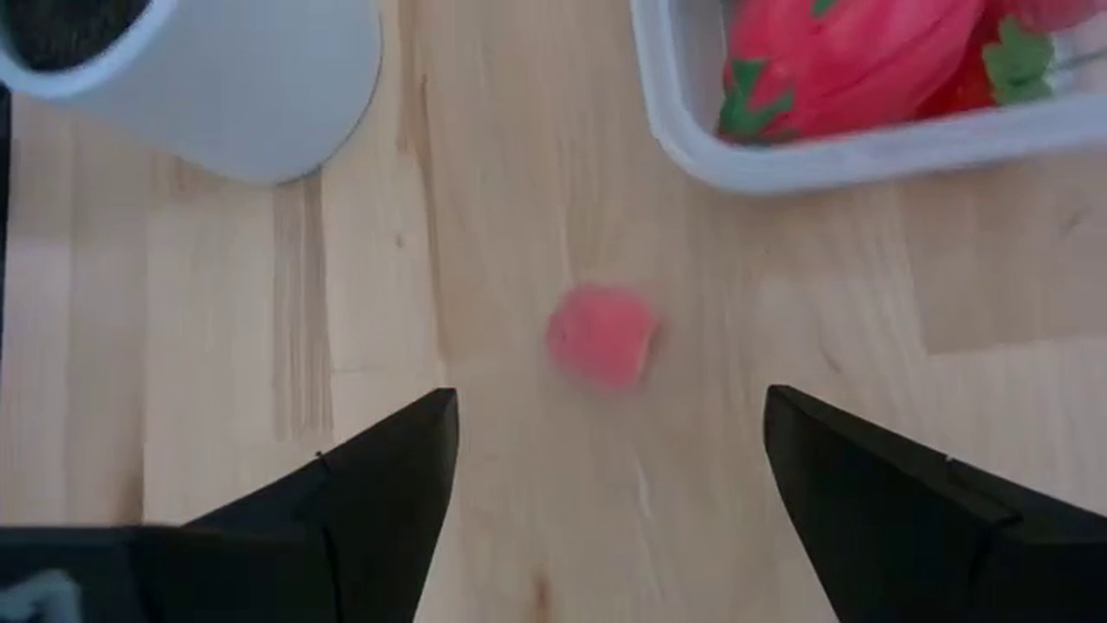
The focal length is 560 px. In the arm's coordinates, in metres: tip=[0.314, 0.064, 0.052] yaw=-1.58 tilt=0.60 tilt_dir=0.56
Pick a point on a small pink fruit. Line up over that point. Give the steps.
Small pink fruit: pixel (599, 334)
Where the gripper would land: (658, 404)
Gap right in the picture ≈ -0.011 m
Gap up in the picture ≈ 0.019 m
Picture right, in the arm's axes = (cos(yaw), sin(yaw)) = (cos(-1.58), sin(-1.58)) = (-0.009, -1.000)
Picture up, in the arm's axes = (-sin(yaw), cos(yaw)) = (1.000, -0.009)
Move = gap right × picture right + gap up × picture up = -0.011 × (-0.009, -1.000) + 0.019 × (1.000, -0.009) = (0.019, 0.011) m
Goal = tip + move = (0.314, 0.064) + (0.019, 0.011) = (0.333, 0.075) m
Length of the move = √(0.019² + 0.011²) = 0.022 m
Lined up already (within 0.02 m)? 0.022 ≥ 0.02, so no
